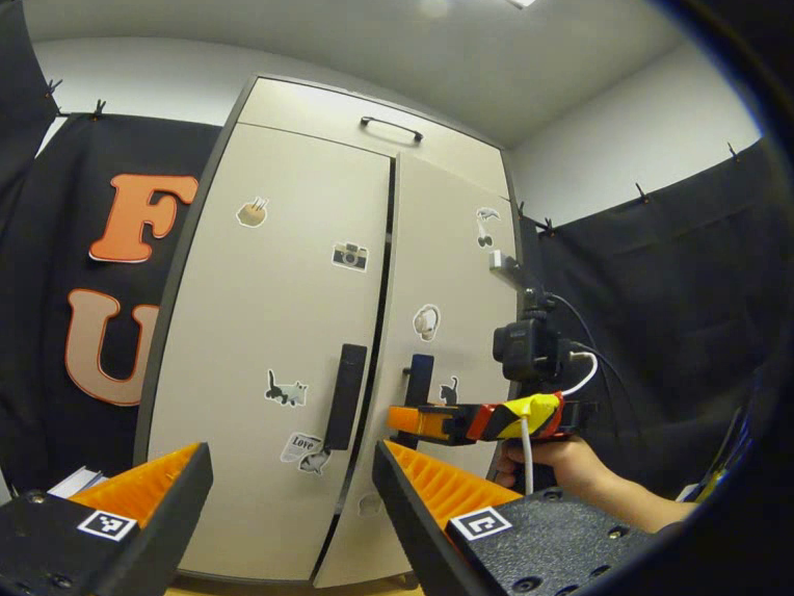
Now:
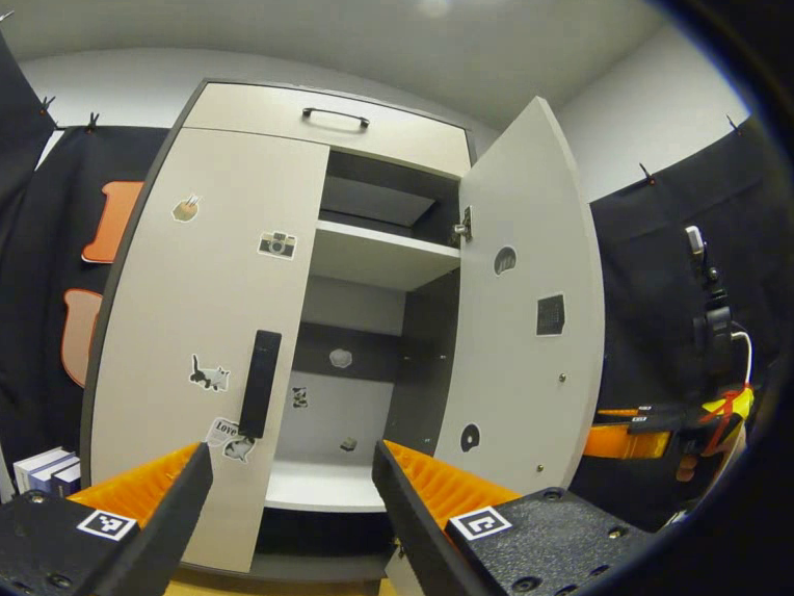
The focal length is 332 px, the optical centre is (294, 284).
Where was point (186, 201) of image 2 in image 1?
[251, 204]
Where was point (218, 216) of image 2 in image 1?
[287, 223]
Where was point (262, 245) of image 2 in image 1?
[335, 256]
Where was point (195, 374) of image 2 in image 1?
[271, 390]
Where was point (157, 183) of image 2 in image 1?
[215, 183]
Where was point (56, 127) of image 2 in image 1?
[59, 113]
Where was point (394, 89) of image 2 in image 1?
[395, 95]
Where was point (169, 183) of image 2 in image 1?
[230, 184]
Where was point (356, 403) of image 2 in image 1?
hidden
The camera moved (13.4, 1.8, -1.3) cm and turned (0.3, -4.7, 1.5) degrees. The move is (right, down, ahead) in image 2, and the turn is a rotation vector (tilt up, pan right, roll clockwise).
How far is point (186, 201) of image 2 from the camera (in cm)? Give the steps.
Same point in image 1: (251, 204)
Lens distortion: too large to triangulate
Estimated depth ≈ 45.9 cm
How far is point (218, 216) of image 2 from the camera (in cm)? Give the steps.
Same point in image 1: (287, 223)
Lens distortion: too large to triangulate
Estimated depth ≈ 45.5 cm
